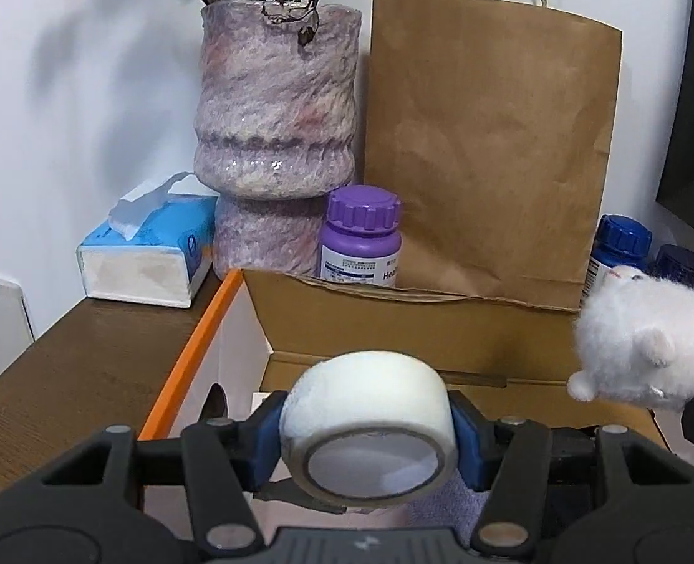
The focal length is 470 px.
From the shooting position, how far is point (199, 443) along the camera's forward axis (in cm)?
9.0

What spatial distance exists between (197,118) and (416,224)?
0.643 feet

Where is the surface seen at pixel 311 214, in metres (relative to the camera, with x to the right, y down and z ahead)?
(-0.028, -0.053, 0.366)

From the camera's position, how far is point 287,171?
0.323 meters

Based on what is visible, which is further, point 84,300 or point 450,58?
point 84,300

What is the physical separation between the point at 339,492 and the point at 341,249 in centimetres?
22.5

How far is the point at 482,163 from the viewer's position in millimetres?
334

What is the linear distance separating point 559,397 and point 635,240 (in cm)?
16.0

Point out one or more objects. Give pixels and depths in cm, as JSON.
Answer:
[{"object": "brown wooden table", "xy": [79, 362], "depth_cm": 29.4}, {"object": "open cardboard box", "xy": [371, 320], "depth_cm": 30.0}, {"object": "blue tissue pack", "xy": [146, 250], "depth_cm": 34.1}, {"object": "brown paper bag", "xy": [489, 151], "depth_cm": 32.9}, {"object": "purple-capped bottle", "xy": [363, 238], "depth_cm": 33.4}, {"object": "white tape roll", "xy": [371, 424], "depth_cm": 11.3}]

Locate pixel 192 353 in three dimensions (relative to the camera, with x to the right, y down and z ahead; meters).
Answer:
(-0.073, 0.033, 0.209)

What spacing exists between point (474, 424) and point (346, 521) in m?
0.107

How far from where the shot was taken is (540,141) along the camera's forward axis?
1.032ft

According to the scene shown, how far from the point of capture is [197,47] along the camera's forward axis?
0.413 metres

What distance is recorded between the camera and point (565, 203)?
0.331m

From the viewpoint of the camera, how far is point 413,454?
0.119m

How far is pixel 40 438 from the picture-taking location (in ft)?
0.753

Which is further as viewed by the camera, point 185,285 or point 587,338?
point 185,285

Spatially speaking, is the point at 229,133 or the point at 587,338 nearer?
the point at 587,338
